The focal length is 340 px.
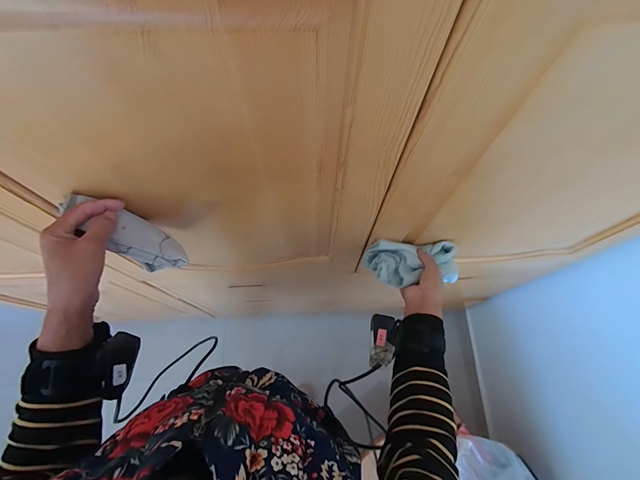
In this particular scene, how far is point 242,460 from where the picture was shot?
24.2 centimetres

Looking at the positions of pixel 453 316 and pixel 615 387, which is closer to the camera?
pixel 615 387

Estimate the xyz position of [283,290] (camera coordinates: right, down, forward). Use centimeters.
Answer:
(-10.3, 14.2, 94.8)

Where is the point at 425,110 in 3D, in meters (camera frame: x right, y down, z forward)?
(0.089, -0.109, 0.282)

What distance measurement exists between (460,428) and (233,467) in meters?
0.826

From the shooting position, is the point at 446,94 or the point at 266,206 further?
the point at 266,206

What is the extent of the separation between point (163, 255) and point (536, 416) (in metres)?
1.123

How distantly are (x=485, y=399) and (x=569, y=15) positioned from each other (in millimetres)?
1212

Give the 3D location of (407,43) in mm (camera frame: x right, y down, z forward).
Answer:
(58, -130, 222)

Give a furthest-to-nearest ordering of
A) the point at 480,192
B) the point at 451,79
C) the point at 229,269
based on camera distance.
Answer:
the point at 229,269 → the point at 480,192 → the point at 451,79

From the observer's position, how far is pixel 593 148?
36.3 cm

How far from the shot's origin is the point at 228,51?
0.230 m

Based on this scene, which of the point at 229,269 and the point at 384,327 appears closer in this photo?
the point at 384,327

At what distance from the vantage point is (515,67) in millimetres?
247

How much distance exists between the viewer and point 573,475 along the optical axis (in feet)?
2.791

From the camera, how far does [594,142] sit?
13.90 inches

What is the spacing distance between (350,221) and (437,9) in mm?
316

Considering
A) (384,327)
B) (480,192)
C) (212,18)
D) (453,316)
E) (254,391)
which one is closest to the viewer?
(212,18)

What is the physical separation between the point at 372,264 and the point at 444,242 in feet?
0.441

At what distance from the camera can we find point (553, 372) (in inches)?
38.68

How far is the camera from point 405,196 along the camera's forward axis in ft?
1.412

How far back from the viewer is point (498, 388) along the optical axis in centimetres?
110.5

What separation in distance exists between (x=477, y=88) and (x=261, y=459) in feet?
1.079
